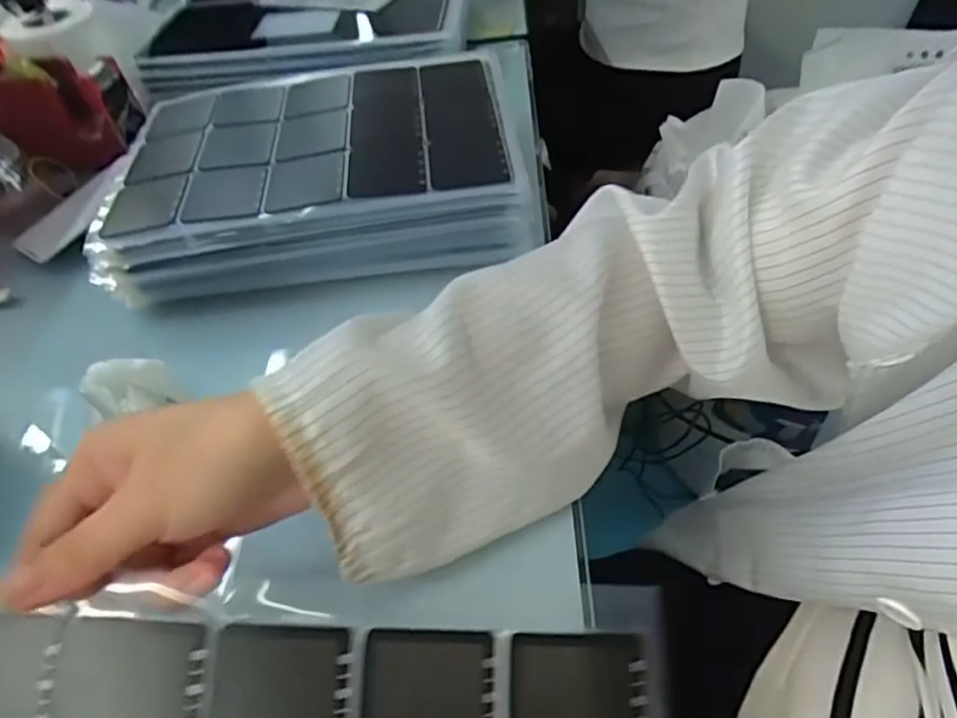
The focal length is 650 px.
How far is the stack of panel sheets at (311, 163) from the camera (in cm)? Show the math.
Opposite edges: (82, 247), (531, 187)
Actual span ≈ 33.4 cm
Span in pixels = √((531 - 82)² + (247 - 187)²) = 453 px
Depth = focal length × actual span / span in pixels = 650 × 33.4 / 453 = 47.9 cm
